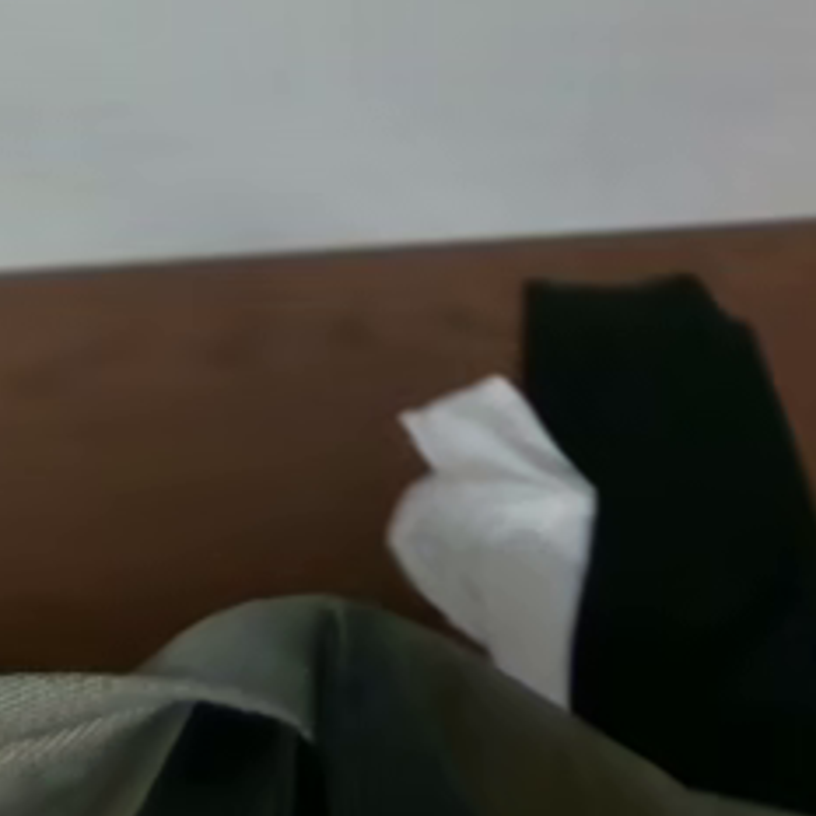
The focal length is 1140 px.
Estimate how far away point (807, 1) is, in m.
0.751
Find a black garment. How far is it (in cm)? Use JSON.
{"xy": [726, 684], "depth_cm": 56.7}
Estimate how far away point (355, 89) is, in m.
0.761
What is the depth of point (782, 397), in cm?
76.5
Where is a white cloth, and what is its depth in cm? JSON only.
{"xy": [492, 520], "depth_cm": 67.0}
